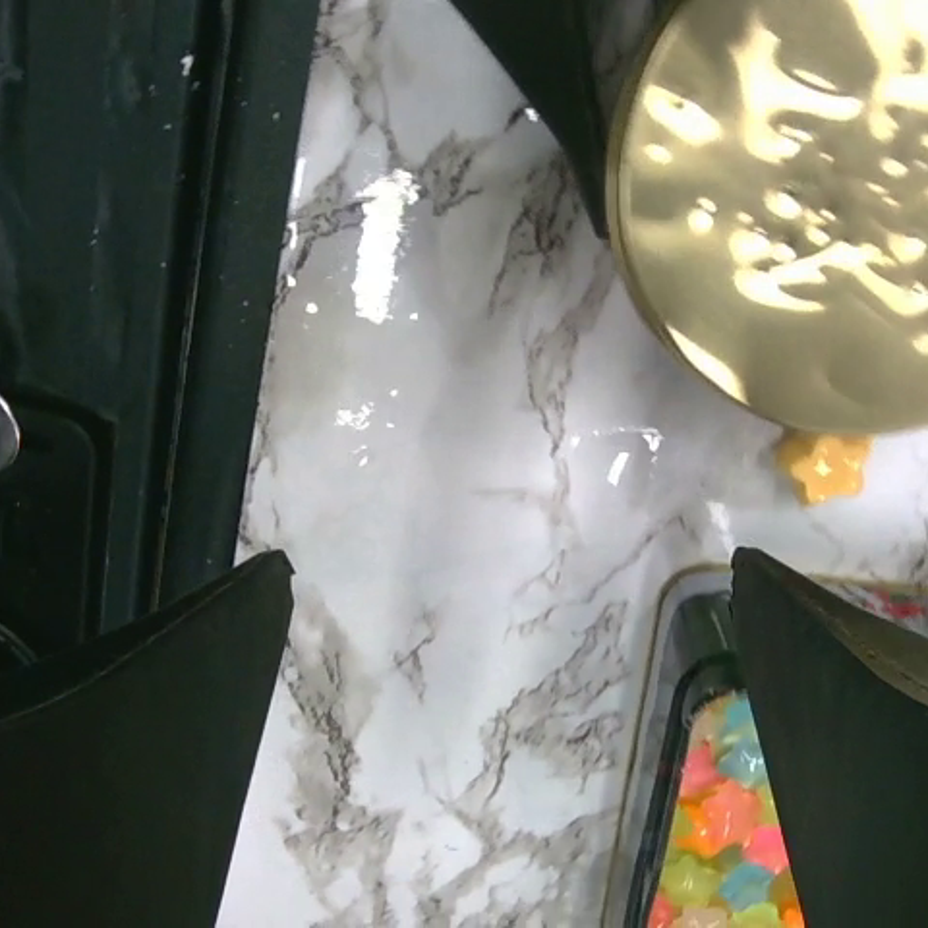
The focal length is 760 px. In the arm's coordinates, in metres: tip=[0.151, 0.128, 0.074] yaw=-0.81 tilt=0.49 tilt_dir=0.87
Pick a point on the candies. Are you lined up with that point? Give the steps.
Candies: pixel (718, 851)
Where the gripper would land: (529, 451)
Error right in the image ≈ 0.061 m
Error up in the image ≈ -0.137 m
Image right, in the arm's axes = (cos(yaw), sin(yaw)) = (cos(-0.81), sin(-0.81)) = (0.689, -0.724)
Image up, in the arm's axes = (-sin(yaw), cos(yaw)) = (0.724, 0.689)
Move = error right × image right + error up × image up = 0.061 × (0.689, -0.724) + (-0.137) × (0.724, 0.689) = (-0.057, -0.139) m
Goal = tip + move = (0.151, 0.128) + (-0.057, -0.139) = (0.094, -0.011) m
Length of the move = √((-0.057)² + (-0.139)²) = 0.150 m
Lined up (within 0.02 m)? 0.150 ≥ 0.02, so no
